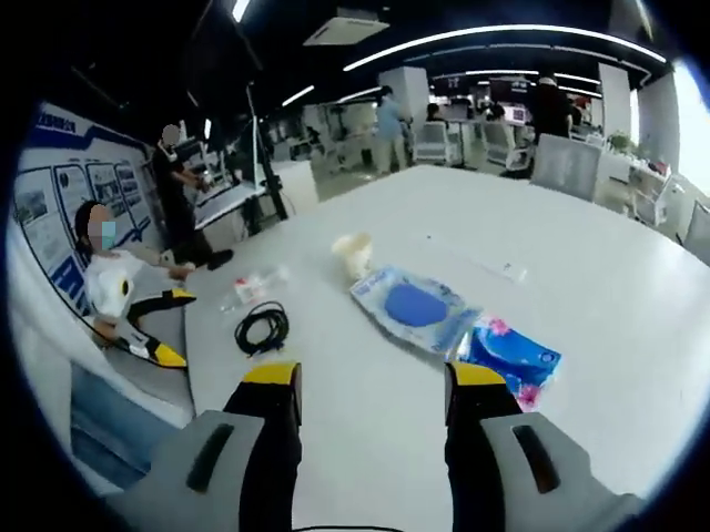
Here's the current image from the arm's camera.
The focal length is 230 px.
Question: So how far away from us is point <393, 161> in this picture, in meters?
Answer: About 3.837 meters.

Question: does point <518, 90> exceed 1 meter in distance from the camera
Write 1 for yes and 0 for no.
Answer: 1

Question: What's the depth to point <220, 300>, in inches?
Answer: It's about 19.0 inches away.

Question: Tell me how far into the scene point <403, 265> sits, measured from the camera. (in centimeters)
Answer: Depth: 47.1 centimeters.

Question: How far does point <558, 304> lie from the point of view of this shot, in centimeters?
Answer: It's about 29.6 centimeters away.

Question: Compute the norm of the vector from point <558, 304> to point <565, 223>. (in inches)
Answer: roughly 13.6 inches

